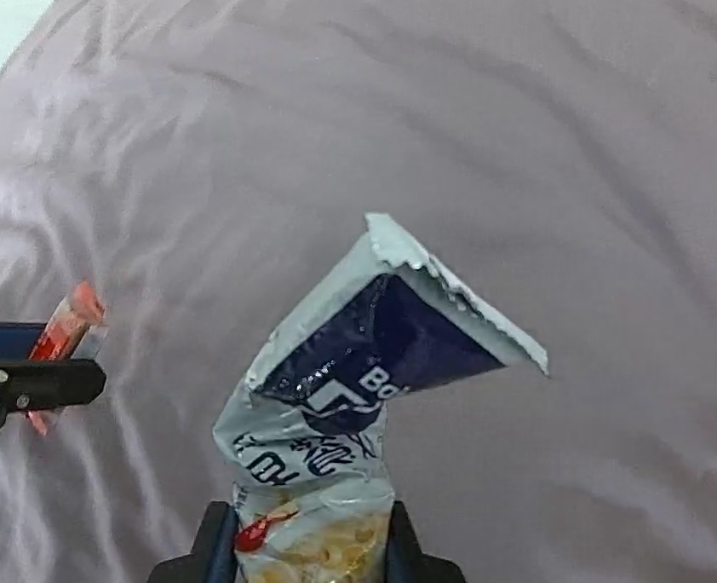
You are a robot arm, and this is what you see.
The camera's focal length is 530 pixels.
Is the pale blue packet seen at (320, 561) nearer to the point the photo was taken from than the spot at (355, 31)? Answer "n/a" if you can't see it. Yes
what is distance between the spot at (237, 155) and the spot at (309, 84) 2.0 inches or so.
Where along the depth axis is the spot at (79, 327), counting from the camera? Its depth is about 8.0 inches.
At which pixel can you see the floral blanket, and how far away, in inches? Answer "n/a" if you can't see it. n/a
